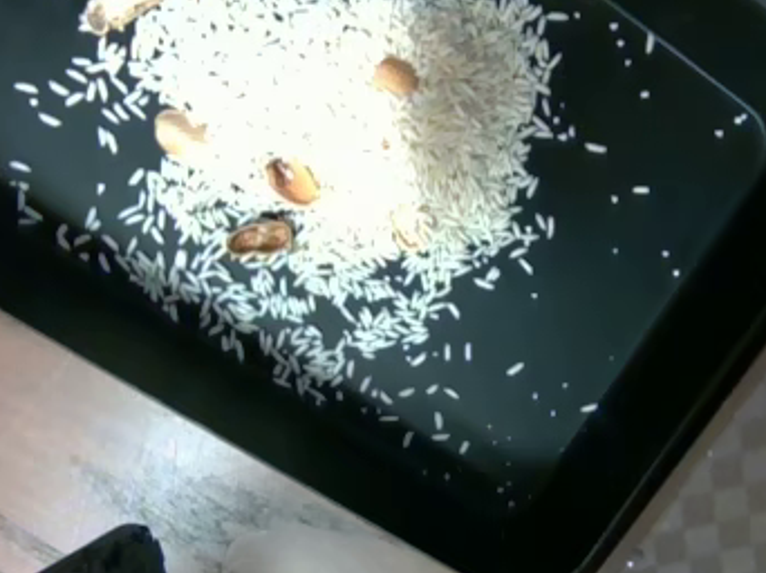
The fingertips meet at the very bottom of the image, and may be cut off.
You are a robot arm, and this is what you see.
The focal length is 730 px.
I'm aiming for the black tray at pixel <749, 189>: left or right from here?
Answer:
right
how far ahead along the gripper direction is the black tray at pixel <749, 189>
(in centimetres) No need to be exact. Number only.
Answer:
17
